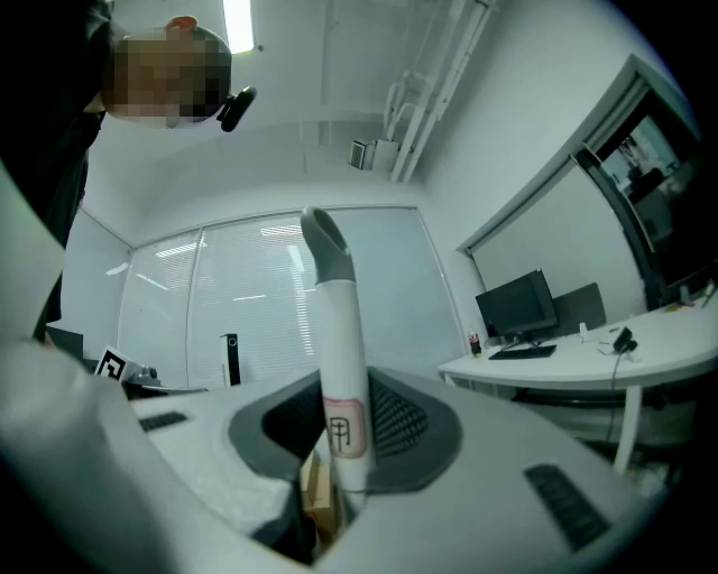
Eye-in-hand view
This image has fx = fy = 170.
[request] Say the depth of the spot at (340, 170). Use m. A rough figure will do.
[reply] 1.79 m or so.
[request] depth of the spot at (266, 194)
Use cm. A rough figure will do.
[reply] I'd say 155 cm.
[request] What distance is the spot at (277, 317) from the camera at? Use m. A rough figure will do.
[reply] Around 1.20 m.
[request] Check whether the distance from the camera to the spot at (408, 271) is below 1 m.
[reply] no
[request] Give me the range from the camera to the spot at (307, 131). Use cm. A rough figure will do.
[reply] 173 cm.
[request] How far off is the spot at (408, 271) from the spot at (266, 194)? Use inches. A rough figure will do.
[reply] roughly 65 in
